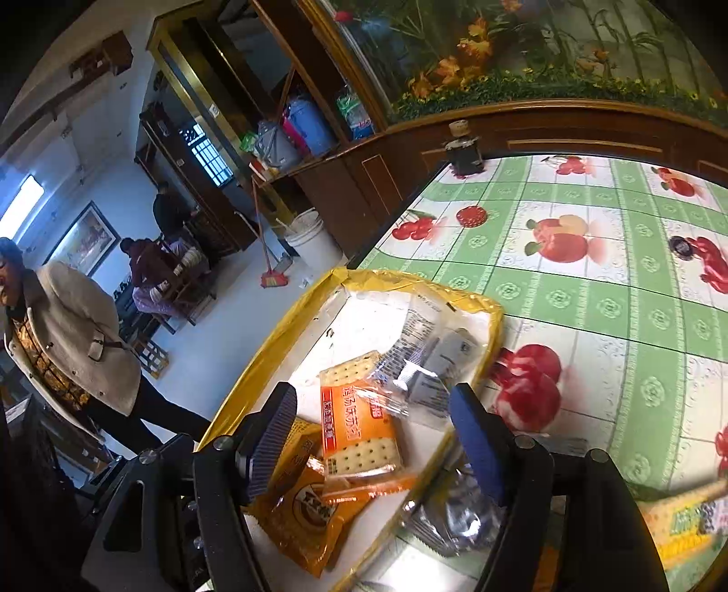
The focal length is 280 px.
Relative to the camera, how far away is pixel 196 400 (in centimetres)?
174.3

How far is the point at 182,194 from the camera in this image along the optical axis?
3.212m

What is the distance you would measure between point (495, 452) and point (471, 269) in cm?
23.3

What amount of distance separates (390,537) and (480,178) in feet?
1.557

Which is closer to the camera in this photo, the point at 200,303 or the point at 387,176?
the point at 387,176

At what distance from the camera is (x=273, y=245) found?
2578 mm

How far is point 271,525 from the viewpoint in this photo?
0.488 ft

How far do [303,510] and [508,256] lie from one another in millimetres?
294

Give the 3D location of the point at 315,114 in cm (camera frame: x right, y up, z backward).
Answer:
(-29.8, 105.9, -119.9)

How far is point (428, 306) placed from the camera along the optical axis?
21.1cm

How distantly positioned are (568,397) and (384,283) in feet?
0.621

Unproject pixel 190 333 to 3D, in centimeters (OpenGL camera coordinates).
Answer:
(-195.9, -20.7, -258.5)

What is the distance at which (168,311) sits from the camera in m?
2.529

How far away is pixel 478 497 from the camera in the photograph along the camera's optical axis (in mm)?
121

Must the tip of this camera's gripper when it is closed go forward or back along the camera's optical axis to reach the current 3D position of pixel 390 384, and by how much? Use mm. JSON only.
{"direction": "forward", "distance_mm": 57}

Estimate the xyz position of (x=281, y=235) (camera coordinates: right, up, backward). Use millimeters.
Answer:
(-769, 668, -2245)

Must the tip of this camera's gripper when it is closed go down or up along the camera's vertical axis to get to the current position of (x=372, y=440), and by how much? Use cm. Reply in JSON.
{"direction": "down", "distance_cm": 5.0}

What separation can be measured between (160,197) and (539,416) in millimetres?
4729

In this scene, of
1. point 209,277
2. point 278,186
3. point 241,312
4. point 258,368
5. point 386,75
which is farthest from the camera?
point 209,277

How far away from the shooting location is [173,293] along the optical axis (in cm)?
249.5

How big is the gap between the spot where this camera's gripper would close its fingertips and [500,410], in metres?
0.105

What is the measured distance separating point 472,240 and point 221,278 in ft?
11.408

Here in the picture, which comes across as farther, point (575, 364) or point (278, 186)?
point (278, 186)

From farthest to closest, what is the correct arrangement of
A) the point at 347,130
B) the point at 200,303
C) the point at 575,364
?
the point at 200,303 > the point at 347,130 > the point at 575,364

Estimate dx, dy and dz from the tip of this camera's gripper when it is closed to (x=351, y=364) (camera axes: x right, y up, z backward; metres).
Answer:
(-0.018, -0.007, -0.105)

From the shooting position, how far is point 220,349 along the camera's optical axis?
201.8 cm

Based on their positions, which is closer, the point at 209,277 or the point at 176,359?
the point at 176,359
